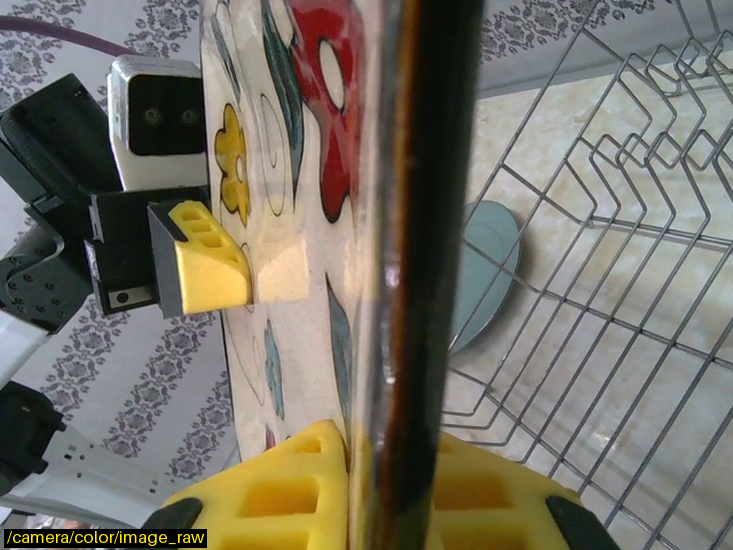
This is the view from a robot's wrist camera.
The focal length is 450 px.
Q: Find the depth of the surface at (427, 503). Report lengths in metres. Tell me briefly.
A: Depth: 0.050 meters.
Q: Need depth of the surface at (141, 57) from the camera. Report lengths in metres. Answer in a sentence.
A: The depth is 0.213 meters.
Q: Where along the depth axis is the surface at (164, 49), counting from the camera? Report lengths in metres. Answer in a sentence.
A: I'd say 0.715 meters.
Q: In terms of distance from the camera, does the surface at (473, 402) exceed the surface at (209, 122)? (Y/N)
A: Y.
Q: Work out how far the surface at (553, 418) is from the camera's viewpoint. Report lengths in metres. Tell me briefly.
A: Maybe 0.381 meters.
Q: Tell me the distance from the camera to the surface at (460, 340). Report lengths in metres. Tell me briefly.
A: Around 0.496 meters.
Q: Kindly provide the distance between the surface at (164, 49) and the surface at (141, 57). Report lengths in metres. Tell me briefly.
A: 0.607 meters
